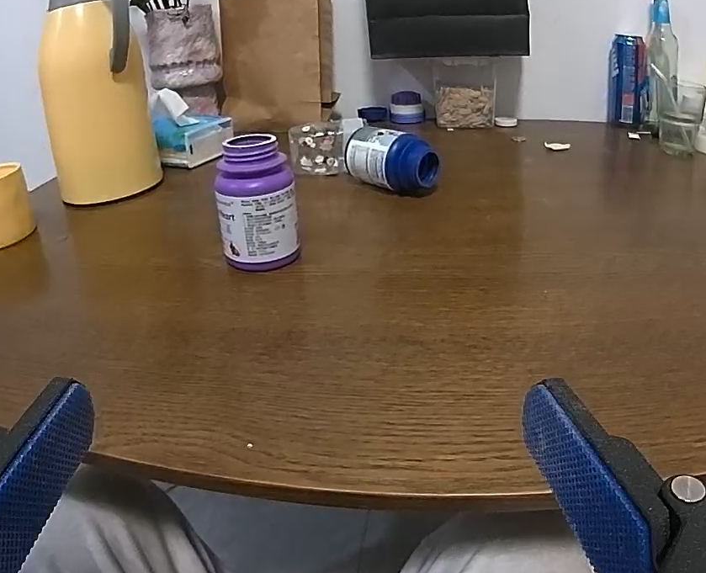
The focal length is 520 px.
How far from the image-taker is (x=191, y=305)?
1.181ft

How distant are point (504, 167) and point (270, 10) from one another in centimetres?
47.4

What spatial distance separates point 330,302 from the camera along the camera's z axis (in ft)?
1.165

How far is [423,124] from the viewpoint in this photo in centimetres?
83.2

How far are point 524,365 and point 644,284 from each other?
144mm

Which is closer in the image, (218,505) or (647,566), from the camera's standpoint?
(647,566)

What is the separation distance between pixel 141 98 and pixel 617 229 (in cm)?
54.3

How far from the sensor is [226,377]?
0.288m

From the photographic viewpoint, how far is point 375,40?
72.6 centimetres

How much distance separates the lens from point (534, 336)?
30.7 centimetres

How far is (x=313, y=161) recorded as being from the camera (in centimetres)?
58.4

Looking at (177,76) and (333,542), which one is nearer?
(177,76)

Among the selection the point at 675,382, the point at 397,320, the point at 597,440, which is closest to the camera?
the point at 597,440

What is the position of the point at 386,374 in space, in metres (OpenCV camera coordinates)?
(0.019, 0.049, 0.286)

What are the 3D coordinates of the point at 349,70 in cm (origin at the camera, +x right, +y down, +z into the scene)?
(-0.2, -38.0, 85.8)

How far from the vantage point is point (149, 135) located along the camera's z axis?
0.583m

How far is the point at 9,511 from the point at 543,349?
28.5 centimetres

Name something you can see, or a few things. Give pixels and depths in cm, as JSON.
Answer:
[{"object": "blue-capped bottle", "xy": [390, 158], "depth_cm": 50.4}, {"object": "upright purple bottle", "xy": [258, 203], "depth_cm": 37.1}]
